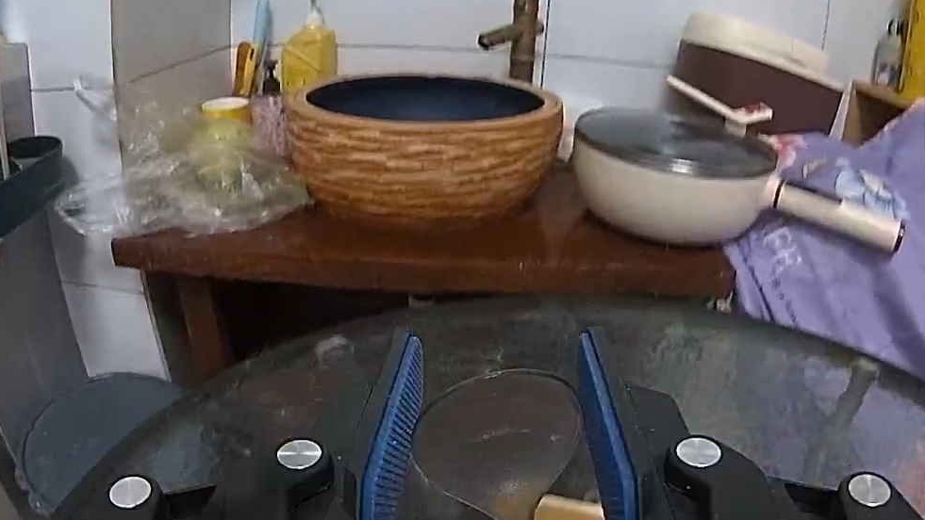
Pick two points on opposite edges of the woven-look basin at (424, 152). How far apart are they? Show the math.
True size: about 34.7 cm
Opposite edges: (288, 151), (555, 151)
Size in the image = 555 - 288 = 267 px
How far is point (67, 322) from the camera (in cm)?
71.4
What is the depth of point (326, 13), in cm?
98.4
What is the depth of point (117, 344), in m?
0.742
